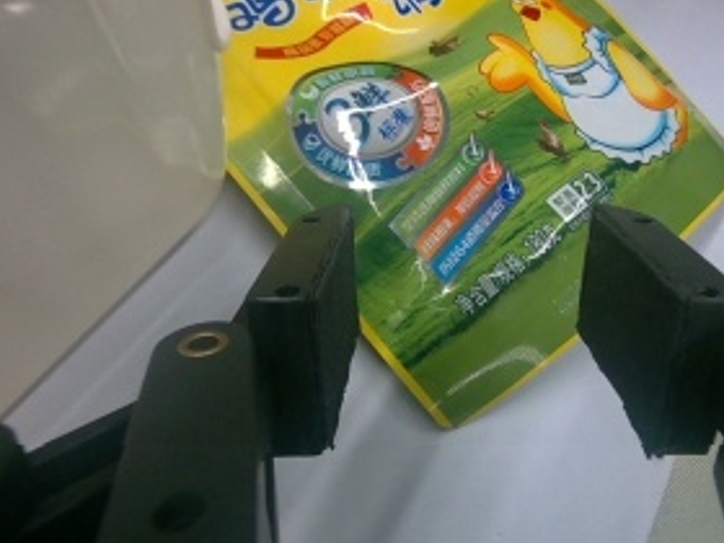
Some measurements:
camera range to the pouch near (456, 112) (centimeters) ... 15
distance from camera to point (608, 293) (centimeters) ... 9
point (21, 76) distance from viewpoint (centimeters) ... 7
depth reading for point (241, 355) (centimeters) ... 7
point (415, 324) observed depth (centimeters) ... 13
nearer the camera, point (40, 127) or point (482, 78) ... point (40, 127)
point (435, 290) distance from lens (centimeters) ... 13
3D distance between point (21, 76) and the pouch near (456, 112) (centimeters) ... 10
